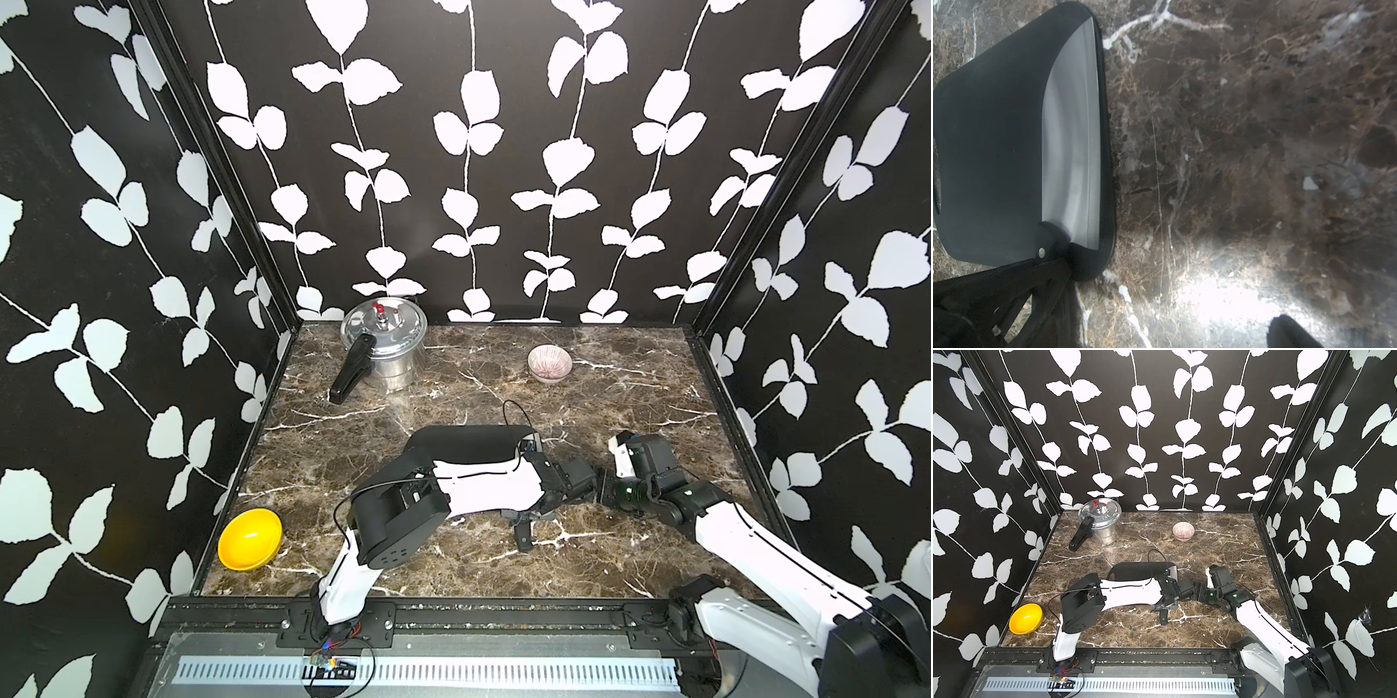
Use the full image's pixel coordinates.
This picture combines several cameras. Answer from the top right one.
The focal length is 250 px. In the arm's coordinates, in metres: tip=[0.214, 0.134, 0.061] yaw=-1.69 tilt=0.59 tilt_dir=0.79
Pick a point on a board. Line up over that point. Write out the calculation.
Board: at (990, 149)
Going straight down, the gripper lands at: (1207, 265)
Error right in the picture: about -0.202 m
Error up in the picture: about 0.062 m
Picture right, in the arm's axes = (cos(yaw), sin(yaw)) = (cos(-1.69), sin(-1.69)) = (-0.119, -0.993)
Picture up, in the arm's axes = (-sin(yaw), cos(yaw)) = (0.993, -0.119)
Move = error right * picture right + error up * picture up = -0.202 * (-0.119, -0.993) + 0.062 * (0.993, -0.119) = (0.086, 0.193) m
Goal = tip + move = (0.214, 0.134) + (0.086, 0.193) = (0.300, 0.327) m
Length of the move = sqrt(0.086^2 + 0.193^2) = 0.211 m
Lined up before the move (within 0.02 m)? 0.211 >= 0.02, so no
